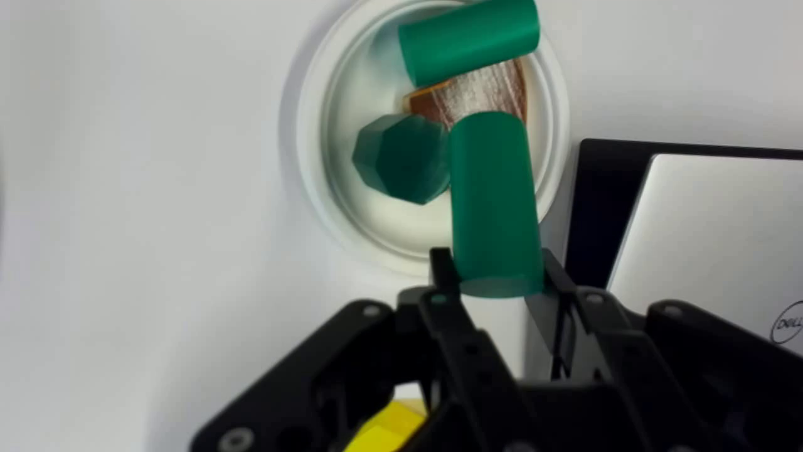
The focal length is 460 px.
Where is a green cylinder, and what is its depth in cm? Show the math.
Location: (495, 201)
Endpoints: (488, 112), (499, 297)
Size in pixels = √((499 − 488)² + (297 − 112)²) = 185 px
Real size ≈ 6.6 cm
Depth = focal length × real size ÷ size in pixels = 460 × 6.6 ÷ 185 = 16.4 cm
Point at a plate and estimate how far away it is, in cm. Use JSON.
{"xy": [394, 223], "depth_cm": 24.8}
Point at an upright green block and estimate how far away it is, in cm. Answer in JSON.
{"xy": [401, 158], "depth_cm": 19.9}
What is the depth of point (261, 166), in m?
0.22
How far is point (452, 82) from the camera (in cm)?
23.6
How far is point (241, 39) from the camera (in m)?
0.20
